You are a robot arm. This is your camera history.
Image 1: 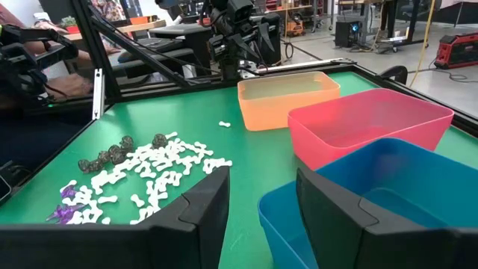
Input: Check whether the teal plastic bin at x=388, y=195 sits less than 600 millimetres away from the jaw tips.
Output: yes
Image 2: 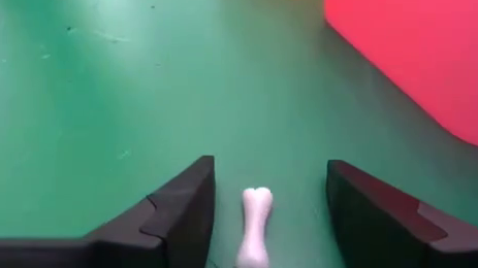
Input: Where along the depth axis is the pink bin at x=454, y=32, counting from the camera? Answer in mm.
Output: 102
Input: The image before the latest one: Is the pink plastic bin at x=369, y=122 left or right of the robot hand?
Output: right
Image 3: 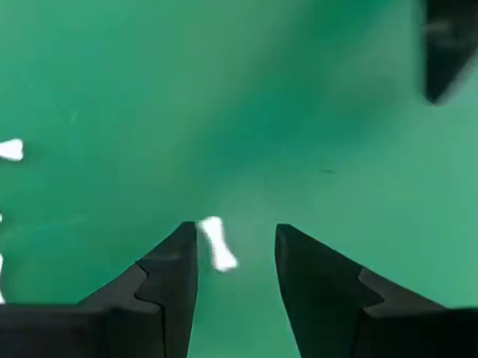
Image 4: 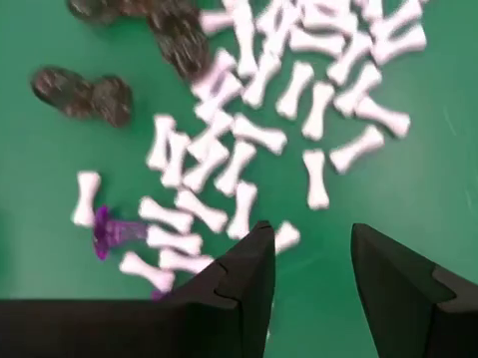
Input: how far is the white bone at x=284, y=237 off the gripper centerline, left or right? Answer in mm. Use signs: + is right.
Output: -9
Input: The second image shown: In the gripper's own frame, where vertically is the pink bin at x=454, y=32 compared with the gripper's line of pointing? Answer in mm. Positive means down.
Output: -44
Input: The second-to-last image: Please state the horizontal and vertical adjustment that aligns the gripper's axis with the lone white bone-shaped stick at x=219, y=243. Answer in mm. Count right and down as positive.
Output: (-4, 31)
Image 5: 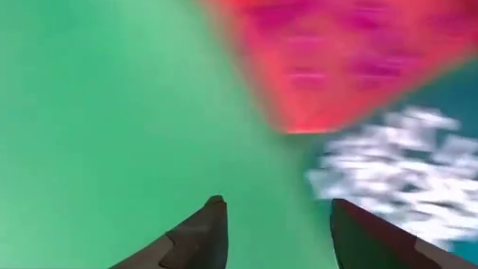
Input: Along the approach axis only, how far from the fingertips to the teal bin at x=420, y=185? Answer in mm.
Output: 124
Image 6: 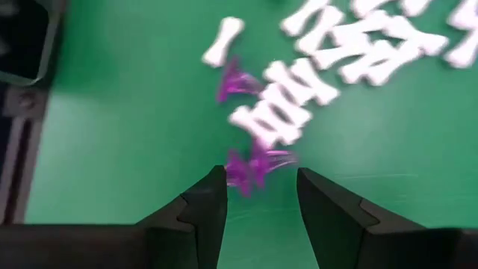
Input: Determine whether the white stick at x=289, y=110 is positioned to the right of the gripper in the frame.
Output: yes
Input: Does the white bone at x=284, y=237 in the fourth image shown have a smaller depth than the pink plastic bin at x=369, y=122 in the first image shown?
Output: yes
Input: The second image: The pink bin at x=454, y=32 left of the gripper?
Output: no
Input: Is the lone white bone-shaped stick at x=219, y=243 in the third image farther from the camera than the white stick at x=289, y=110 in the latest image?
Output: yes
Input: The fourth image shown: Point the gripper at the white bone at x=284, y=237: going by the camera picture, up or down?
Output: down
